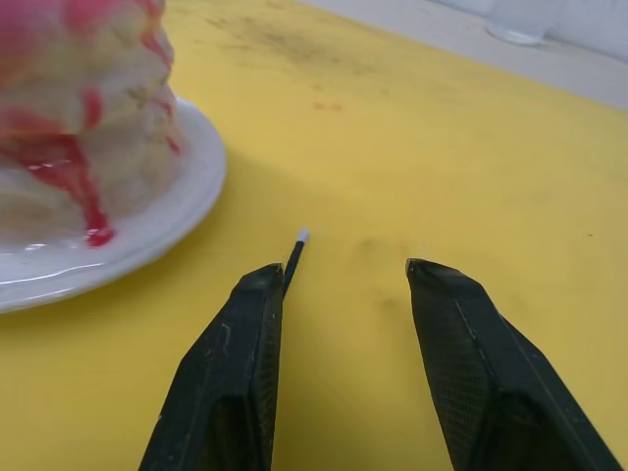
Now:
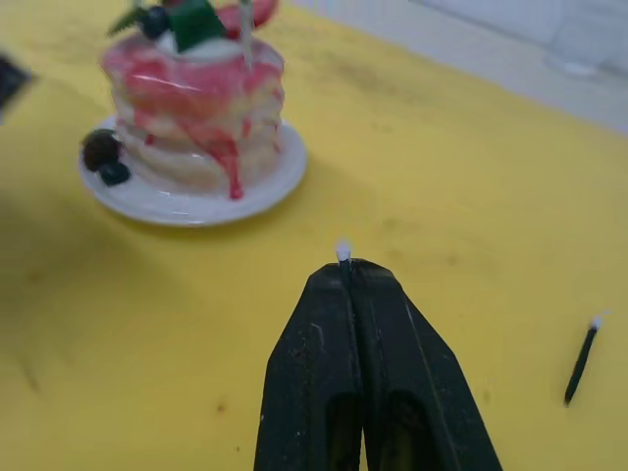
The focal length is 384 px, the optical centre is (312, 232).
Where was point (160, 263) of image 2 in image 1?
out of view
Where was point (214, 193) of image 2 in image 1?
[58, 241]
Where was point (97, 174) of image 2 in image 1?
out of view
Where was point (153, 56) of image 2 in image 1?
out of view
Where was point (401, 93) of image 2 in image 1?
[344, 63]
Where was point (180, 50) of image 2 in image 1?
out of view
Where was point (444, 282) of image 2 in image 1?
hidden
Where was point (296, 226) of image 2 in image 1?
[223, 272]
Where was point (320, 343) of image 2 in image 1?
on the gripper
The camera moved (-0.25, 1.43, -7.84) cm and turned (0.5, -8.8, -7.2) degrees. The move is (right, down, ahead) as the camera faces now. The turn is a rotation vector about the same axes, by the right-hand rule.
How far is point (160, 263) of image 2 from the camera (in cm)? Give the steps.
In image 1: out of view, so can't triangulate
Depth by eye ≈ 17.2 cm
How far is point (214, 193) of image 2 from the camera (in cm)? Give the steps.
In image 1: (58, 241)
Lens distortion: small
With the camera's turn undone = (58, 241) rotated by (-0.5, 8.8, 7.2) degrees = (136, 218)
Disparity in x = 136 - 214 = -78 px
Pixels from centre = 136 - 312 = -176 px
Depth = (focal length × move right - pixels from centre × move ahead) / disparity = (384 × (-0.25) - (-176) × (-7.84)) / (-78) = (-96 - 1379.84) / (-78) = -1475.84 / (-78) = 18.9 cm
